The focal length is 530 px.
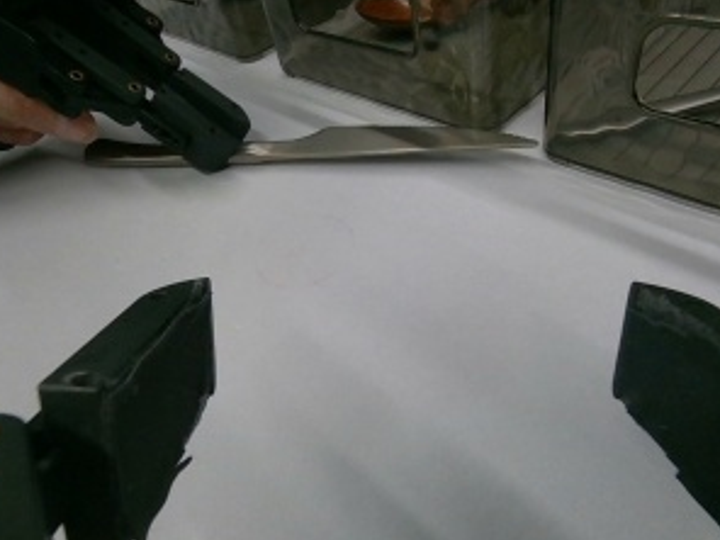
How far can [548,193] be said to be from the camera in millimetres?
197

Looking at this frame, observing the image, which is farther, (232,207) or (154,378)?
(232,207)

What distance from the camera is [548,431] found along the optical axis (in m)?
0.135

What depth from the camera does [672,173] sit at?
178mm

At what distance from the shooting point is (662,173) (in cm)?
18.1

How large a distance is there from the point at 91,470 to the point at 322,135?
20.7 centimetres

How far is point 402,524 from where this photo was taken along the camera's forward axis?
0.127 m

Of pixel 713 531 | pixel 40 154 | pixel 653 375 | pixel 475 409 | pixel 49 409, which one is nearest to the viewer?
pixel 49 409

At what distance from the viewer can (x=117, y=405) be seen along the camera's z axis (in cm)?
6.2

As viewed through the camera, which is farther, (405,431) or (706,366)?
(405,431)

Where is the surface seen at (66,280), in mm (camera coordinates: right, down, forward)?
(-122, 5, 219)

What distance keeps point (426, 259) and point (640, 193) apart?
8.0cm

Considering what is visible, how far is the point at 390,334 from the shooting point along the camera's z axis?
0.166m

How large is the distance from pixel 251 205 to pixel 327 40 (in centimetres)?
9.7

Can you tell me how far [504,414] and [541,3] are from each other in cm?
16.9

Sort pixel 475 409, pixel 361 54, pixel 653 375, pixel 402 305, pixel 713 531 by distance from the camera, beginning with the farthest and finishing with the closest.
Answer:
pixel 361 54 > pixel 402 305 > pixel 475 409 > pixel 713 531 > pixel 653 375

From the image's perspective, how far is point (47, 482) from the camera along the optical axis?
61 millimetres

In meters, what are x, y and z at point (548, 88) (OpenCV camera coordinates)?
(0.069, -0.067, 0.194)

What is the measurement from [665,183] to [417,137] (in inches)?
3.87

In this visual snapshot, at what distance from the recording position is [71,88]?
0.702ft

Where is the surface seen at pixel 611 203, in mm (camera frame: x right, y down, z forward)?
(89, -24, 186)

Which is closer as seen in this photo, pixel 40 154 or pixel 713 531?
pixel 713 531

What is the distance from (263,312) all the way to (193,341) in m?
0.101
